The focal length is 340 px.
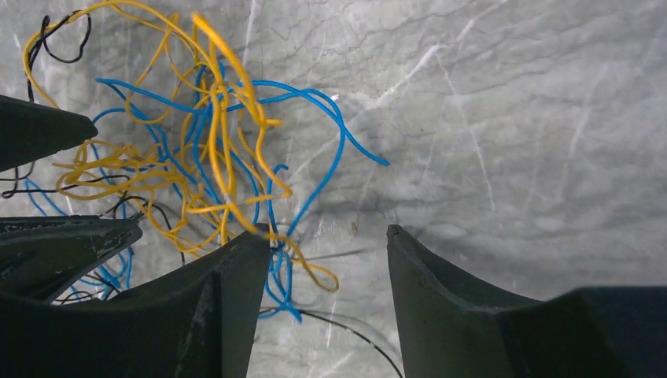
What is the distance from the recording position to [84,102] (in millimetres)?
208

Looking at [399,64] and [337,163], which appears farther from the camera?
[337,163]

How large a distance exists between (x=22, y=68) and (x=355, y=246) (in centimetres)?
24.5

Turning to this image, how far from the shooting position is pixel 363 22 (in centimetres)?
13.8

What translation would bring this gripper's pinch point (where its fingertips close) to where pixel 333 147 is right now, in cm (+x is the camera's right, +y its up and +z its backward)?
(0.3, 3.7, -0.7)

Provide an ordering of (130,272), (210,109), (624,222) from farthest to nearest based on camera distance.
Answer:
1. (130,272)
2. (210,109)
3. (624,222)

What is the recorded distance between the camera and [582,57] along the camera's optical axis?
0.378 feet

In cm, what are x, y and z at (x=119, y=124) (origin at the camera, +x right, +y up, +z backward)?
(-13.1, 3.8, -20.2)

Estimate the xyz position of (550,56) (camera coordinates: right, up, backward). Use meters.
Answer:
(0.074, 0.046, -0.118)

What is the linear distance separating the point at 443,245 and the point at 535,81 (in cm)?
7.4

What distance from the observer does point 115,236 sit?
0.139 metres

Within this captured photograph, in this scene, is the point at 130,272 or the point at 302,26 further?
the point at 130,272

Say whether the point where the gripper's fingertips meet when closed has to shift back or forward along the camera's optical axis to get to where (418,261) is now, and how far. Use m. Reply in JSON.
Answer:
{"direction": "back", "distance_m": 0.051}

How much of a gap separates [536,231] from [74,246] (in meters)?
0.179

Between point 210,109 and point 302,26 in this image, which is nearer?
point 302,26

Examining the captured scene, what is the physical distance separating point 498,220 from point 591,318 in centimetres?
11.4

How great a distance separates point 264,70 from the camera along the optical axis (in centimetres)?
15.9

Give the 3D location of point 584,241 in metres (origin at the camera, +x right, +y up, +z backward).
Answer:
(0.094, -0.021, -0.130)

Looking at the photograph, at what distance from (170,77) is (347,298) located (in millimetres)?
148

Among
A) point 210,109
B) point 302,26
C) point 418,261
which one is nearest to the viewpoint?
point 418,261

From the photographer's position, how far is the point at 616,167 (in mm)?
120

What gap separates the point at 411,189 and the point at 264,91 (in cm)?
8.2

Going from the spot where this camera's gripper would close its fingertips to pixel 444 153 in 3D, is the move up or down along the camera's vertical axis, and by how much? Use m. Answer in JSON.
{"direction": "up", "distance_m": 0.033}

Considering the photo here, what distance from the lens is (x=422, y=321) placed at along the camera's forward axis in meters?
0.084

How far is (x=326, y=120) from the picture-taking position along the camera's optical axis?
0.154 metres

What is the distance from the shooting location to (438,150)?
0.140 meters

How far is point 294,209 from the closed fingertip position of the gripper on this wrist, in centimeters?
3.0
